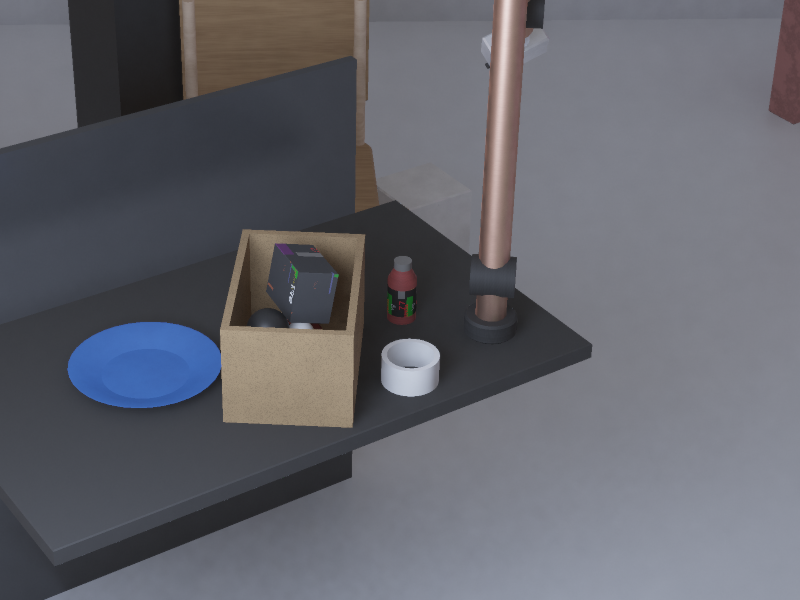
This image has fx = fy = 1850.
- Measure the plate located at <144, 364> to the box located at <302, 283>, straight line. No need to be exact.
- The real-world distance between the plate located at <144, 364> and the box located at <302, 283> is approximately 1 foot.
- Wider than 0.19 feet? I mean the roll of tape. Answer yes or no.
- yes
